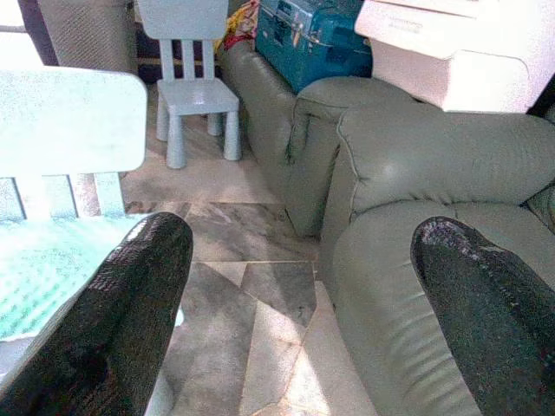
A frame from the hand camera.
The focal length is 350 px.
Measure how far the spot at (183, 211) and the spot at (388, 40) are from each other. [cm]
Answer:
89.7
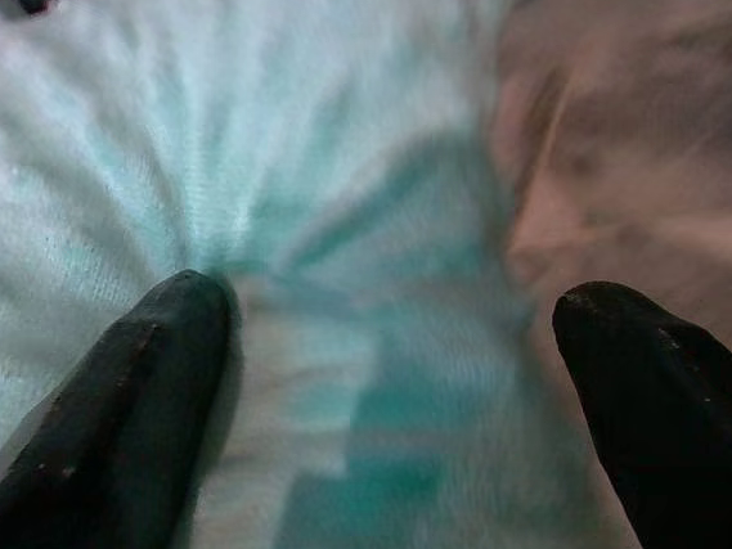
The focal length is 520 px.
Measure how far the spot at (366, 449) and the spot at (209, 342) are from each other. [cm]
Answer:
2.9
